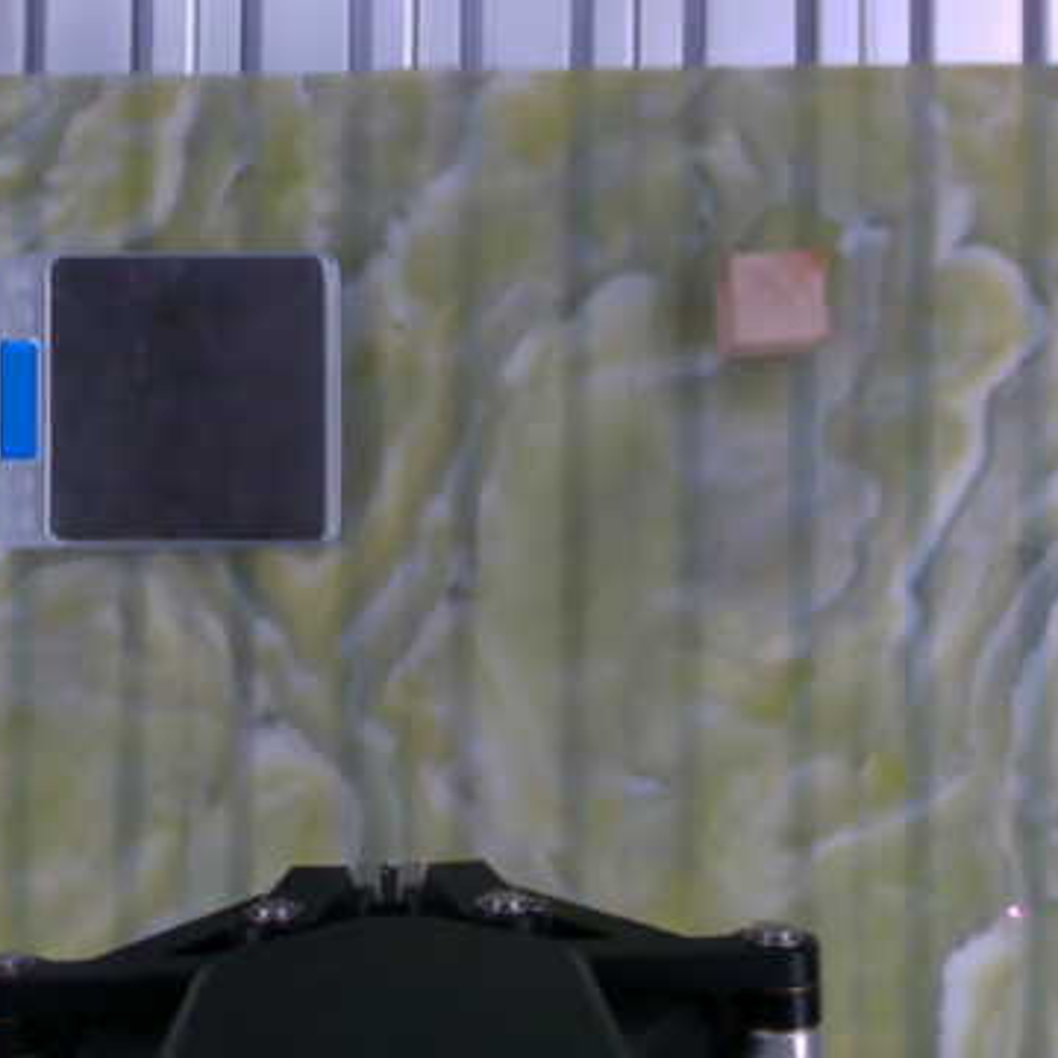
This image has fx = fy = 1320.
1. distance from camera to the blue strip? Give it in m. Return JSON.
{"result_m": 0.476}
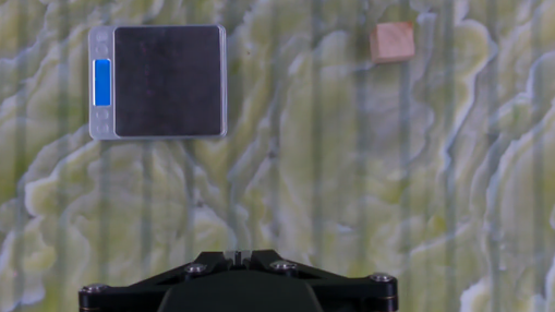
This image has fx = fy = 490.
2. distance from camera to the blue strip? Give it in m. Return JSON.
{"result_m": 0.459}
